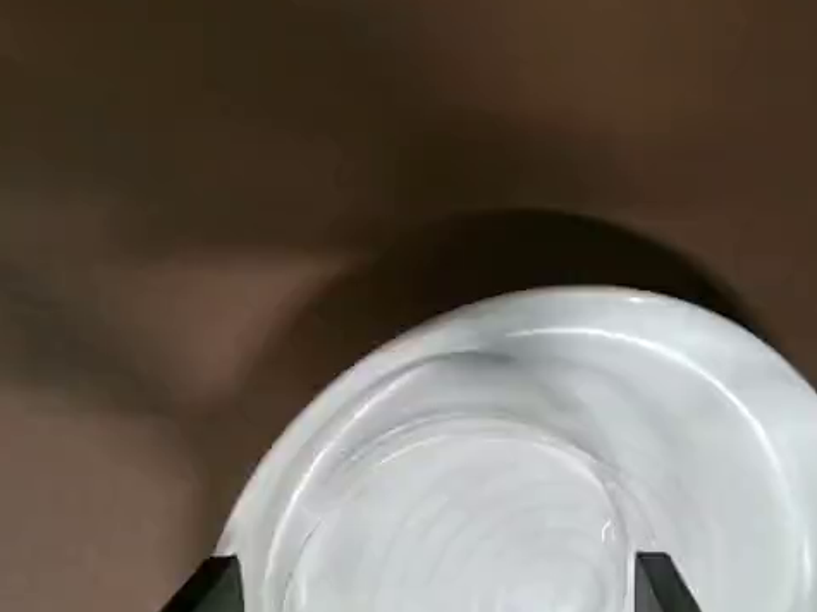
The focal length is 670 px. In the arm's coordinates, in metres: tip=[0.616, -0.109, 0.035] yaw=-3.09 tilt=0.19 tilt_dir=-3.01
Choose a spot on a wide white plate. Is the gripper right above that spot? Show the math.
Wide white plate: at (740, 478)
Where the gripper would land: (432, 521)
Gap right in the picture ≈ 0.091 m
Gap up in the picture ≈ 0.004 m
Picture right, in the arm's axes = (cos(yaw), sin(yaw)) = (cos(-3.09), sin(-3.09)) = (-0.999, -0.052)
Picture up, in the arm's axes = (-sin(yaw), cos(yaw)) = (0.052, -0.999)
Move = gap right × picture right + gap up × picture up = 0.091 × (-0.999, -0.052) + 0.004 × (0.052, -0.999) = (-0.091, -0.009) m
Goal = tip + move = (0.616, -0.109) + (-0.091, -0.009) = (0.525, -0.118) m
Length of the move = √((-0.091)² + (-0.009)²) = 0.091 m
Lined up (within 0.02 m)? 0.091 ≥ 0.02, so no
